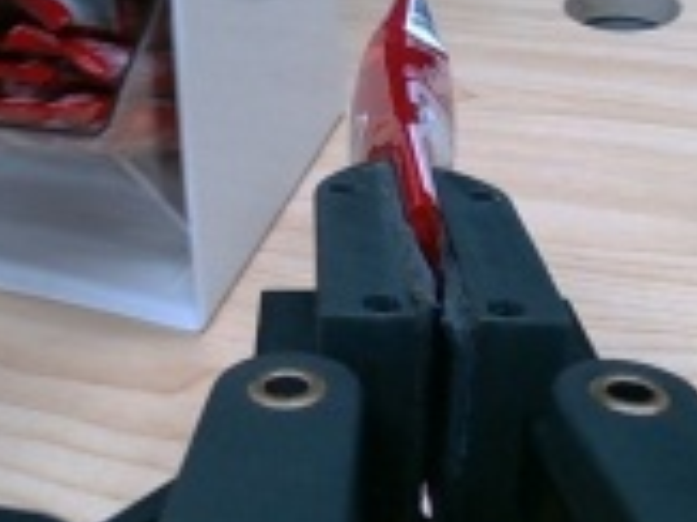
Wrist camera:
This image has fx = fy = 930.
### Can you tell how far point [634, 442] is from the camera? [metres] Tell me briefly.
In camera coordinates, point [634, 442] has a depth of 0.068 metres.

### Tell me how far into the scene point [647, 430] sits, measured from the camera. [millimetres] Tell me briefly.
In camera coordinates, point [647, 430] has a depth of 70 millimetres.

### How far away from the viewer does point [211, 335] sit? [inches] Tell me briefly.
Point [211, 335] has a depth from the camera of 10.7 inches.

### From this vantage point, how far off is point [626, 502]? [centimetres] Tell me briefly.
The estimated depth of point [626, 502] from the camera is 6.2 centimetres.

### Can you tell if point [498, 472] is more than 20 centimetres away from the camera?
no

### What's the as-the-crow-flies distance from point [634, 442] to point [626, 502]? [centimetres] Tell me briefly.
The actual distance between point [634, 442] and point [626, 502] is close to 0.7 centimetres.

